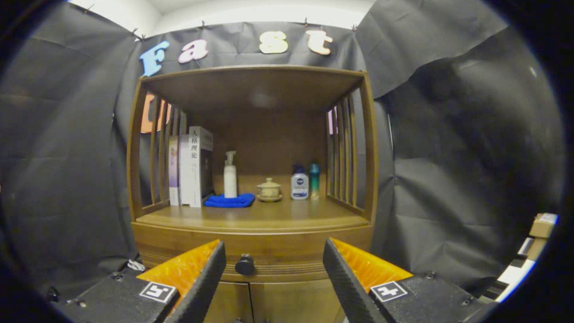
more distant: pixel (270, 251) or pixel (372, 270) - pixel (270, 251)
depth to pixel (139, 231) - 282 millimeters
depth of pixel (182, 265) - 93 millimeters
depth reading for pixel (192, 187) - 491 millimeters
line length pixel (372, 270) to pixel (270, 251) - 251 millimeters
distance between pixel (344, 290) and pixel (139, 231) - 373 millimeters
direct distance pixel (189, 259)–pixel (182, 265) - 11 millimeters
